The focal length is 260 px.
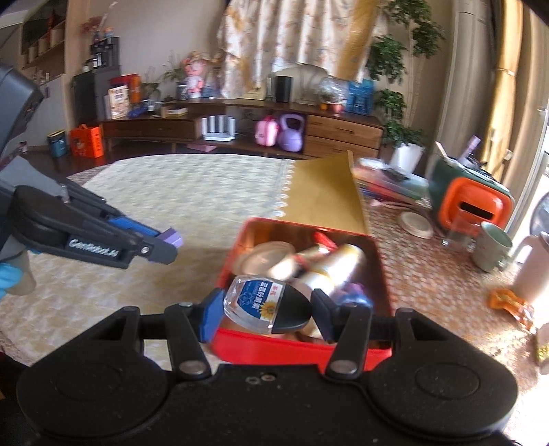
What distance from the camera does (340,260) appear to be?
0.304 meters

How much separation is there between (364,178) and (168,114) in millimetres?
1830

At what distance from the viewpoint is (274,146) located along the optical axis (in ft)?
5.791

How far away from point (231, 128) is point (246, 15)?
93.6 cm

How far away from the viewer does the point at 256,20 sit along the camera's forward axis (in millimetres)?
1377

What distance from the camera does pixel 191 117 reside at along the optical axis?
1798 millimetres

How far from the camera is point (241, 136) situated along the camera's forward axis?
193.3 cm

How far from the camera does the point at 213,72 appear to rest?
1765 mm

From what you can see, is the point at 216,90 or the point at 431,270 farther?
the point at 216,90

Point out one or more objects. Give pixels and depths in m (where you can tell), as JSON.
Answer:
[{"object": "small clear bottle", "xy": [260, 303]}, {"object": "purple kettlebell", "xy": [292, 133], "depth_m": 1.647}, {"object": "lace-edged tablecloth", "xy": [192, 191]}, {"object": "long wooden sideboard", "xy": [240, 124], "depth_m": 1.966}, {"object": "mug", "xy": [492, 245]}, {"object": "doll", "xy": [193, 77], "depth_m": 1.773}]

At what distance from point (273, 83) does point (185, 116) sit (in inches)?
29.04

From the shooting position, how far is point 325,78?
1.568 m

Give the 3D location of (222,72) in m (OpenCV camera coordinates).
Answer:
(-0.366, -1.245, 1.662)

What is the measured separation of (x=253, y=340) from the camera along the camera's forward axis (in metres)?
0.202

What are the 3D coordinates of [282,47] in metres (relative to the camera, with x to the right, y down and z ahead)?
(0.090, -1.320, 1.454)

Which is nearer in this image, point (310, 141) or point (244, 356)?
point (244, 356)

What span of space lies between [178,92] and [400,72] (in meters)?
1.676

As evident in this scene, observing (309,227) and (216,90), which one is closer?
(309,227)
